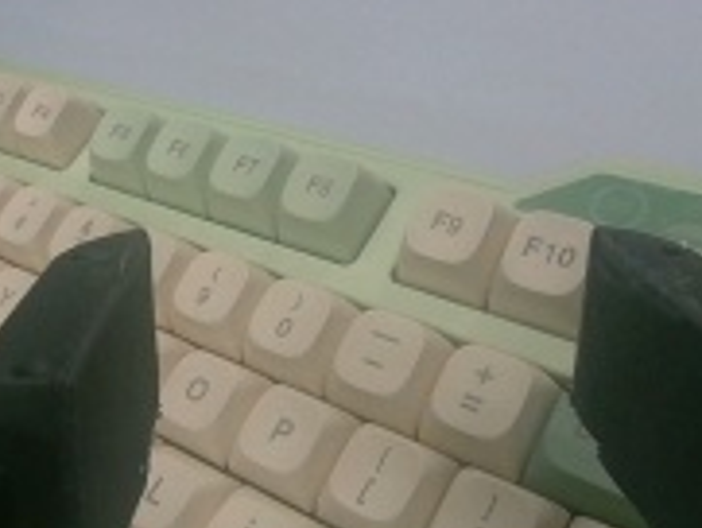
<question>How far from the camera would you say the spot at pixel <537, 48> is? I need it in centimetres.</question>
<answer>24</answer>
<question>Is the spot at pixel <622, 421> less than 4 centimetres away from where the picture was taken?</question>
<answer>no</answer>
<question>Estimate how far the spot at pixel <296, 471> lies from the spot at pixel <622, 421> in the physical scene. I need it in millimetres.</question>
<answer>60</answer>
